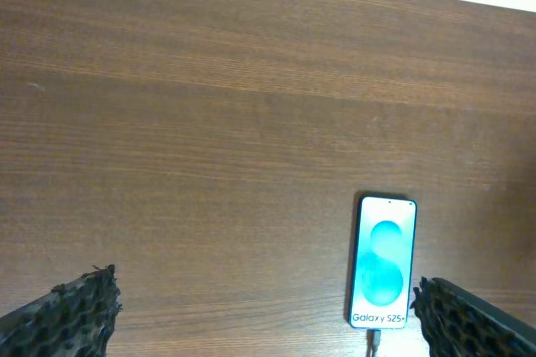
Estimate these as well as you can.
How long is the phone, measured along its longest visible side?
Lengthwise, the phone comes in at around 15.8 centimetres.
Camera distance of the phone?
The distance from the camera to the phone is 39.6 centimetres.
